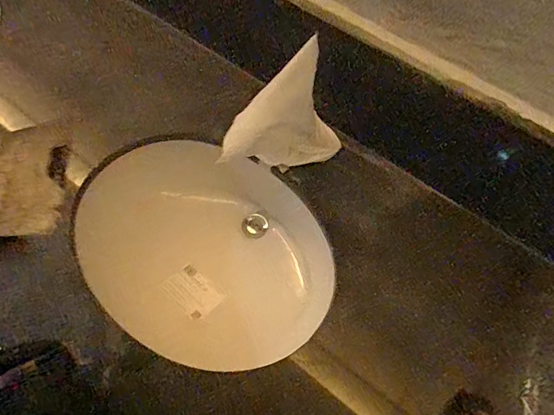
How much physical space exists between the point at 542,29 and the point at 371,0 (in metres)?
0.194

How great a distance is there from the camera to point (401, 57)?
1.765 ft

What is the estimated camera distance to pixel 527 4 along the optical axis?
0.444 m

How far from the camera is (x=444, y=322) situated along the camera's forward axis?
56.9 cm

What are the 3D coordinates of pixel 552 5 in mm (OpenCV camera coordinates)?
(291, -213, 436)

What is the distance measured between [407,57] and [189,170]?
1.480 ft

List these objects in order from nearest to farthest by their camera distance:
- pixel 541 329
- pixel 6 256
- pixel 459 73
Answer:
pixel 6 256 → pixel 459 73 → pixel 541 329

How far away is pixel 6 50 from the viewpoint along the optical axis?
2.405 ft

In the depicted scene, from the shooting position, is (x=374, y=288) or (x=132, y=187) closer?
(x=374, y=288)

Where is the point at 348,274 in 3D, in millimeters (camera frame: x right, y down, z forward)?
(106, 100, 614)

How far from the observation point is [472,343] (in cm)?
56.7

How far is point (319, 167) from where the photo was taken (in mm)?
664

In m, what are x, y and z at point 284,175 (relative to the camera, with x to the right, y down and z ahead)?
(0.012, -0.053, 0.676)

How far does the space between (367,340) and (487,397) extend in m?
0.165

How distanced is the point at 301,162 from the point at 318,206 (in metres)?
0.086

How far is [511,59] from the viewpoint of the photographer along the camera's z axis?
0.480m

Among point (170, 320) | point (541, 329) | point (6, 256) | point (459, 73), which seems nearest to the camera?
point (6, 256)

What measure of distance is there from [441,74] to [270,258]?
458 mm

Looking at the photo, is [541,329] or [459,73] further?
[541,329]

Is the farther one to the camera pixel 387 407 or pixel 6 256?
pixel 387 407

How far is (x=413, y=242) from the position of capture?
58.9 cm

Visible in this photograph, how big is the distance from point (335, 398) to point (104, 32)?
67.2 centimetres

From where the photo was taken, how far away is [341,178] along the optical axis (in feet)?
2.134
